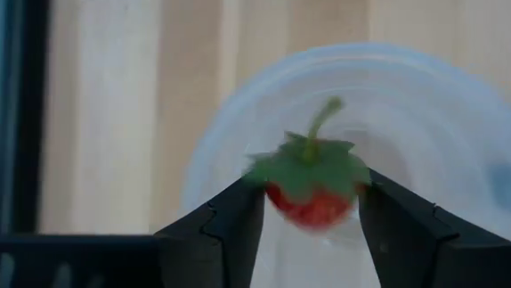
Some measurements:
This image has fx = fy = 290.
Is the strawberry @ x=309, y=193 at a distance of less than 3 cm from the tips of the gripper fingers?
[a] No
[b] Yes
b
